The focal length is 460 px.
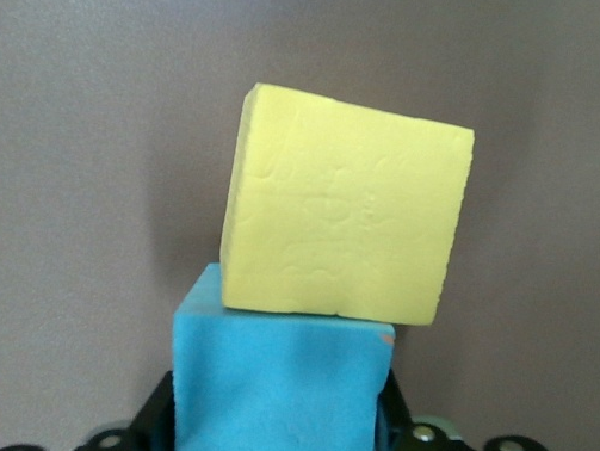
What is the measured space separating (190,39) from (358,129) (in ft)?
0.259

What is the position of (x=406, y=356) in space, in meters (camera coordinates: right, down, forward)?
(0.047, 0.058, 0.203)

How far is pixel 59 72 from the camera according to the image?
15.7cm

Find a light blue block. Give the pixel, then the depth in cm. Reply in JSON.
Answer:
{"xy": [279, 414], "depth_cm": 12.9}

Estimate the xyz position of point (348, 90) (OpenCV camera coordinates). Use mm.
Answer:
(19, -51, 174)

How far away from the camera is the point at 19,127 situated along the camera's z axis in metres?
0.159

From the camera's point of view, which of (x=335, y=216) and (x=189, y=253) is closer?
(x=335, y=216)

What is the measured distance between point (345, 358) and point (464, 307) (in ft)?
0.316

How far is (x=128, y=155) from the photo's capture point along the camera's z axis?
0.548ft

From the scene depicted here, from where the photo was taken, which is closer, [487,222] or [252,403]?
[252,403]

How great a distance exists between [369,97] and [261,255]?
8.8 cm

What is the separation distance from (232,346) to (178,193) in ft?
0.233

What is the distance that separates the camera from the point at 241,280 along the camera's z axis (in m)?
0.121

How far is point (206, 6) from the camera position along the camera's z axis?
6.29 inches

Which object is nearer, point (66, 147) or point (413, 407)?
point (66, 147)

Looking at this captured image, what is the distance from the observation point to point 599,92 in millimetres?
190

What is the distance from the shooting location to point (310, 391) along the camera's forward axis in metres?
0.128

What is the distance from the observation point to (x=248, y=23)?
163mm

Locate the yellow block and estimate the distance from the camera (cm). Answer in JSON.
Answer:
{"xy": [342, 216], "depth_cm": 12.3}
